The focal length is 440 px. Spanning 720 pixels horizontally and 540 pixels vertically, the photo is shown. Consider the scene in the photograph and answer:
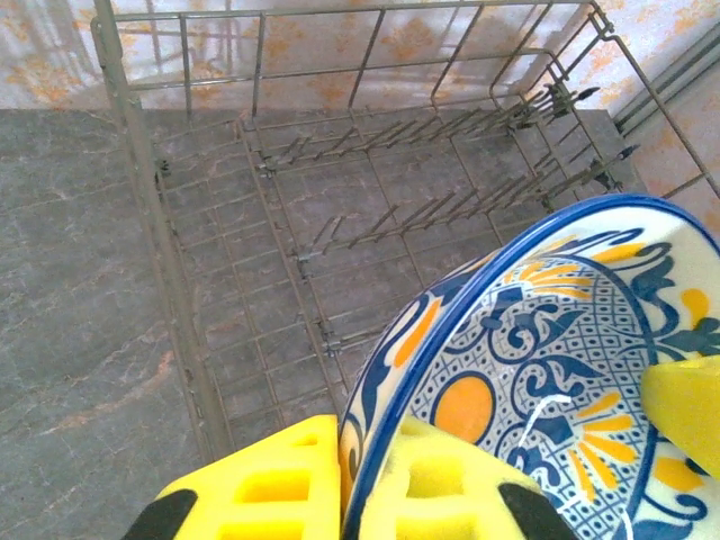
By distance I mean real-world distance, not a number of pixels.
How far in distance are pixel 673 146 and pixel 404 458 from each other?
30.45 inches

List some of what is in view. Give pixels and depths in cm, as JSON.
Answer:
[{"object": "rack floor", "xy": [281, 169], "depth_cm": 48.6}, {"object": "bowl", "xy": [540, 371], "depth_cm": 13.7}]

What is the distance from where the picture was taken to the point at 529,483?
0.063 m

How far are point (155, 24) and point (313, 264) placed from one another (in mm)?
261

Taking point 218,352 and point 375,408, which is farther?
point 218,352

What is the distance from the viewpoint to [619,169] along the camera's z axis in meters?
0.631

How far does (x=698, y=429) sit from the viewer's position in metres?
0.112

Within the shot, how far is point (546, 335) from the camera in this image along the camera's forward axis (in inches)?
5.25

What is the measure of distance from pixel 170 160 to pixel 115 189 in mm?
62

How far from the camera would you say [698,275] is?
0.104m

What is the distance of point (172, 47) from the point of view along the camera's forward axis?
0.415 meters

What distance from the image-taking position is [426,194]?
52.5 cm

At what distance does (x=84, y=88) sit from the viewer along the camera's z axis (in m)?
0.432

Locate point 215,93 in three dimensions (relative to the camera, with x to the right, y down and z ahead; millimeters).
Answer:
(-151, -192, 477)

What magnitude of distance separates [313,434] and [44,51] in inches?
18.37

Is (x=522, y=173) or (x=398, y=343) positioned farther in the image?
(x=522, y=173)

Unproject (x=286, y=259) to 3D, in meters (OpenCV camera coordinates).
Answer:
(-0.068, -0.012, 0.443)

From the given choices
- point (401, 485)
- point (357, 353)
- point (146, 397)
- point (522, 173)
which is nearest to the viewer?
point (401, 485)
